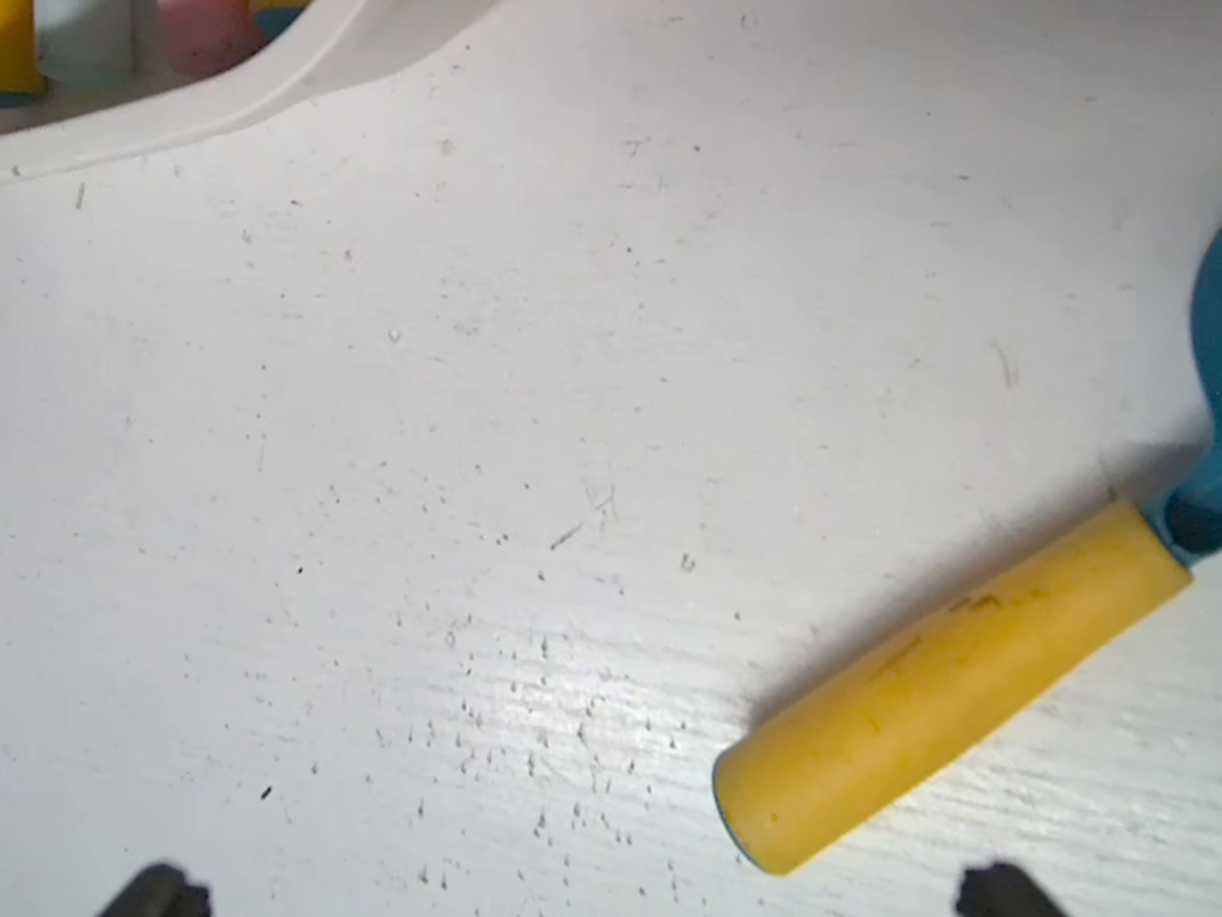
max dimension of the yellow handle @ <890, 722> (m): 0.098
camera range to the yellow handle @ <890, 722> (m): 0.202
